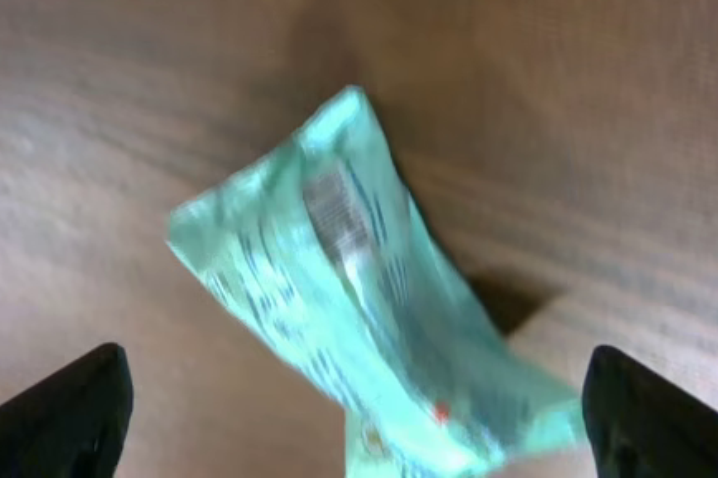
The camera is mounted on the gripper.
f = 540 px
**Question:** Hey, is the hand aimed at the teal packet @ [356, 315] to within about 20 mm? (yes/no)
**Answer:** Yes

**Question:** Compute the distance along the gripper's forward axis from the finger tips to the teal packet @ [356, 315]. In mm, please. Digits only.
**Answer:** 26

